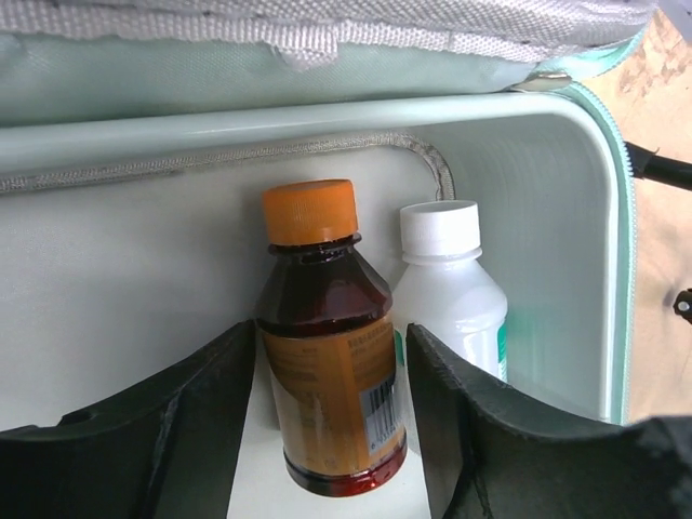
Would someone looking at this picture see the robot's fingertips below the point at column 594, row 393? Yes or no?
No
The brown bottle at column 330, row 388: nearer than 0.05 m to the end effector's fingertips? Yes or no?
Yes
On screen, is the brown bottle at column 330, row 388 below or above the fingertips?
Below
